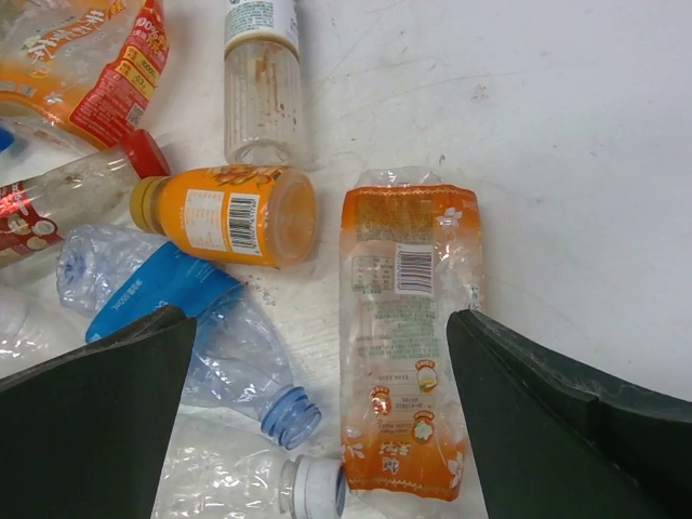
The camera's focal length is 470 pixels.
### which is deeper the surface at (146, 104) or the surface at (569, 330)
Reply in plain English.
Between the surface at (146, 104) and the surface at (569, 330), the one lying at greater depth is the surface at (146, 104).

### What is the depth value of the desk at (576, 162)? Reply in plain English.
The picture puts the desk at (576, 162) at a depth of 12.1 in.

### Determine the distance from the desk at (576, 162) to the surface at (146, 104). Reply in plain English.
The estimated distance from the surface at (146, 104) to the desk at (576, 162) is 12.0 in.

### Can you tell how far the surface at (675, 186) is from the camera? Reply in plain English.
Seen from the camera, the surface at (675, 186) lies at a depth of 11.5 in.

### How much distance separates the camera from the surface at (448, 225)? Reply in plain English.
The distance between the lens and the surface at (448, 225) is 10.7 in.

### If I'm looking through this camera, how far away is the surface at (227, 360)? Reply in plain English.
The surface at (227, 360) has a depth from the camera of 11.3 in.

